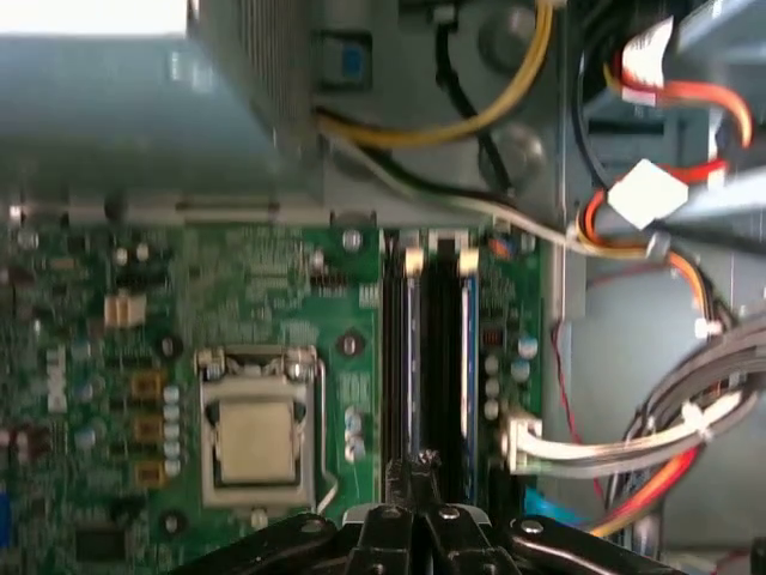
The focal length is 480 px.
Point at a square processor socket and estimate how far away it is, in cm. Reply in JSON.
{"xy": [254, 431], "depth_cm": 19.4}
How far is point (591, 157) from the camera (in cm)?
14.0
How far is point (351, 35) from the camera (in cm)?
20.4
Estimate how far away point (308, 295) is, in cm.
19.8
